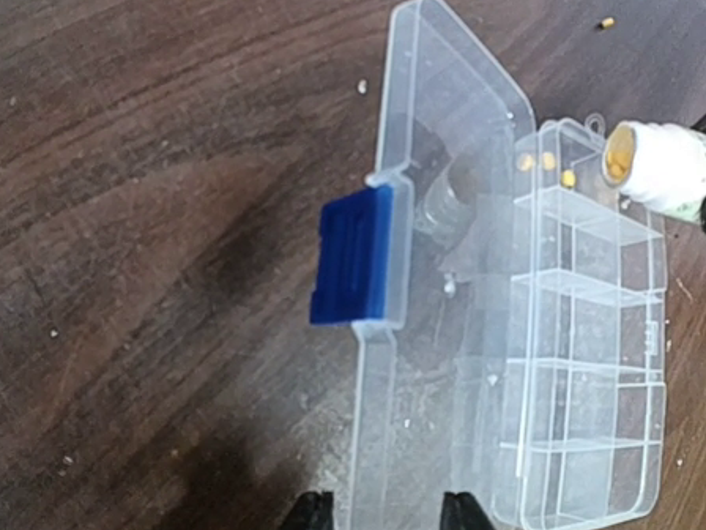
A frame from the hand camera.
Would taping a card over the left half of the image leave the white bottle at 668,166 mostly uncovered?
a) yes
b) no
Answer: a
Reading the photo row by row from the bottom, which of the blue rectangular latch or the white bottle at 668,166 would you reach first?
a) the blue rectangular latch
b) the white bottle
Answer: a
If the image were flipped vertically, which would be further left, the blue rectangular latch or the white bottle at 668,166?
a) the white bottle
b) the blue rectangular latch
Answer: b
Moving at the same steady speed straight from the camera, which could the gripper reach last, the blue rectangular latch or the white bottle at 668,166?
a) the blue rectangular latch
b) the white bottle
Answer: b
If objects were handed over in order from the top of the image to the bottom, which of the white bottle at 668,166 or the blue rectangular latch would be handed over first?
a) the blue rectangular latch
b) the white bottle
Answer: b
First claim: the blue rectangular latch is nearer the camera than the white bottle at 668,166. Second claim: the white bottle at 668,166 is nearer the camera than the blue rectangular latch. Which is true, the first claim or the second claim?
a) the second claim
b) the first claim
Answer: b
